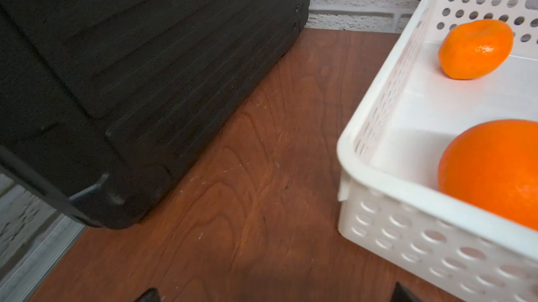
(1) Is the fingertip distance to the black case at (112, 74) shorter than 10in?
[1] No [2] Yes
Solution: 2
